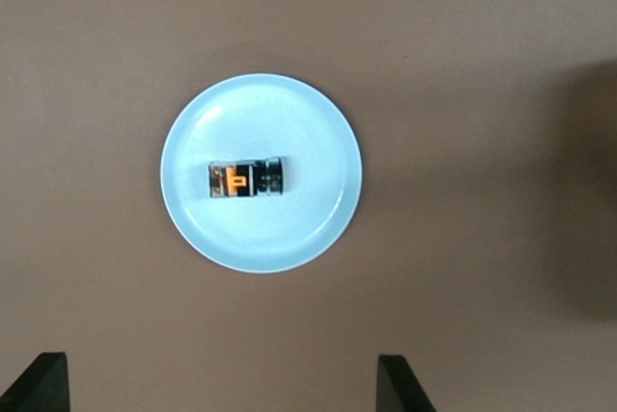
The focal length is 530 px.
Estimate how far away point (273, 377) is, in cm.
53.6
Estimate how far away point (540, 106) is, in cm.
48.5
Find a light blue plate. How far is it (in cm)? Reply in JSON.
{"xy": [249, 117], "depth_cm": 48.3}
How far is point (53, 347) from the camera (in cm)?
53.6
